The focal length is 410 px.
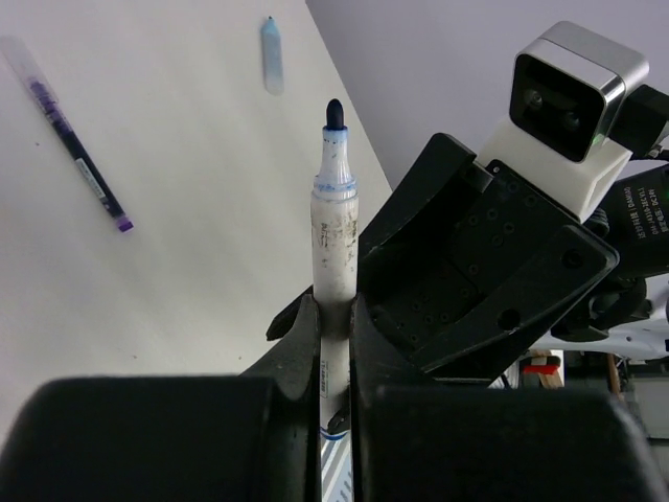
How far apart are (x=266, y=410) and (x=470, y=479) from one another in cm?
1.8

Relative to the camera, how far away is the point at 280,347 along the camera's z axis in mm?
96

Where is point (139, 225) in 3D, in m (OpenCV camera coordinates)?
(-0.156, -0.021, 0.316)

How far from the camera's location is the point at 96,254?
11.24 inches

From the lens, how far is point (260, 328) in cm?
39.7

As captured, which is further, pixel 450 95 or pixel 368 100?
pixel 368 100

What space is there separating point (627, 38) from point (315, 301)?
60.8cm

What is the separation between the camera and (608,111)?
0.145m

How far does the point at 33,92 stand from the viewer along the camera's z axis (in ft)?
0.893

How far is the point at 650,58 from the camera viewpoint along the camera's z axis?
1.697 feet

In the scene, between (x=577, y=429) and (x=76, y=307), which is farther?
(x=76, y=307)

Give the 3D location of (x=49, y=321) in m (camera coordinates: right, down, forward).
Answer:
(-0.183, 0.043, 0.255)

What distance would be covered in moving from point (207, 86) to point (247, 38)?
10.5 cm

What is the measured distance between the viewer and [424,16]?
23.41 inches

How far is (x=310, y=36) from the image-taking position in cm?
57.6

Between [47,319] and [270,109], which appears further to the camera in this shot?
[270,109]

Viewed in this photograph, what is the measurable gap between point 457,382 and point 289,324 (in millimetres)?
78

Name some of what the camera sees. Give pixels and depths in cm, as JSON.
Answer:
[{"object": "light blue pen cap", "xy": [272, 55], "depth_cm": 48.7}, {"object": "whitish pen", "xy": [336, 225], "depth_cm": 12.0}]
